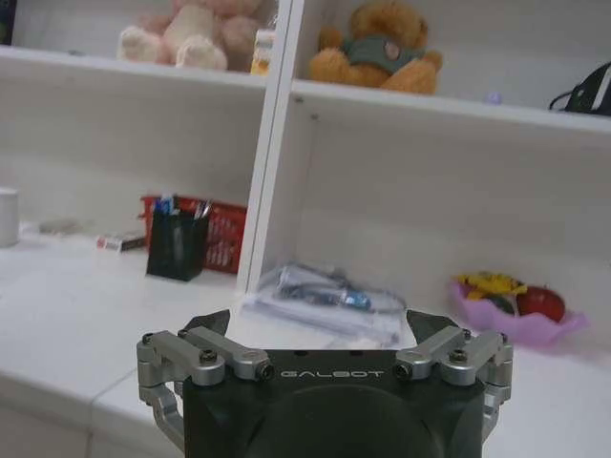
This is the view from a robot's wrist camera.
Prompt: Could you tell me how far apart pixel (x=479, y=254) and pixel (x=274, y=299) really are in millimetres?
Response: Around 449 mm.

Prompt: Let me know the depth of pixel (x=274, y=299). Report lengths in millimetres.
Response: Around 558 mm.

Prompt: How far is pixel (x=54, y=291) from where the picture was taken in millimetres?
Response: Around 487 mm.

